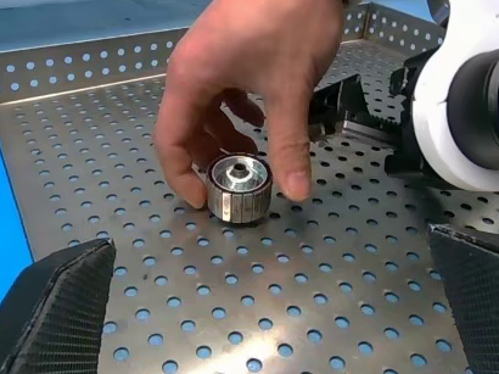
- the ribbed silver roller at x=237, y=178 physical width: 3.5 cm
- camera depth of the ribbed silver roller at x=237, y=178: 27.3 cm
